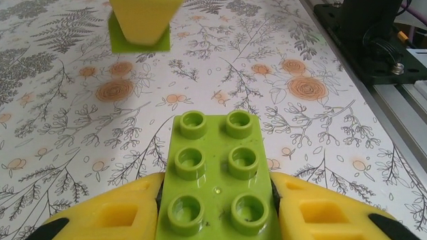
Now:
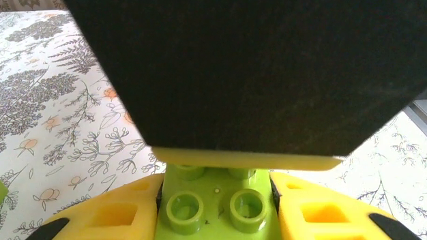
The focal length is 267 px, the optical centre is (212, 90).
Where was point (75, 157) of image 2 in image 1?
[44, 130]
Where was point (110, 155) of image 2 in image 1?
[76, 130]
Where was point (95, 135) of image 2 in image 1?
[66, 111]
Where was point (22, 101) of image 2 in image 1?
[1, 78]
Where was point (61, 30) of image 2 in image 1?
[46, 10]
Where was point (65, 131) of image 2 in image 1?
[38, 107]
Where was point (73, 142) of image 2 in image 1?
[44, 117]
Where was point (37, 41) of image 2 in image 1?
[21, 20]
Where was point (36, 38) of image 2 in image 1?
[21, 17]
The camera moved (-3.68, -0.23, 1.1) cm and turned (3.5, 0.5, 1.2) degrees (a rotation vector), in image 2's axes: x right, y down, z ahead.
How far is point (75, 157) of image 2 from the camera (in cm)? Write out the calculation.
Match in image 1: (44, 130)
Lens distortion: small
With the camera's turn undone = (44, 130) rotated by (-3.5, -0.5, -1.2) degrees = (40, 151)
Disparity in x = 40 - 75 = -35 px
Pixels from centre = 40 - 212 = -172 px
Depth = (focal length · move right - pixels from centre · move ahead) / disparity = (267 · (-3.68) - (-172) · 1.1) / (-35) = (-982.56 - (-189.2)) / (-35) = -793.36 / (-35) = 22.7 cm
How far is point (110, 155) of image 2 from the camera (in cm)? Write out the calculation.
Match in image 1: (76, 130)
Lens distortion: small
With the camera's turn undone = (76, 130) rotated by (-3.5, -0.5, -1.2) degrees = (73, 150)
Disparity in x = 73 - 110 = -37 px
Pixels from centre = 73 - 212 = -139 px
Depth = (focal length · move right - pixels from centre · move ahead) / disparity = (267 · (-3.68) - (-139) · 1.1) / (-37) = (-982.56 - (-152.9)) / (-37) = -829.66 / (-37) = 22.4 cm
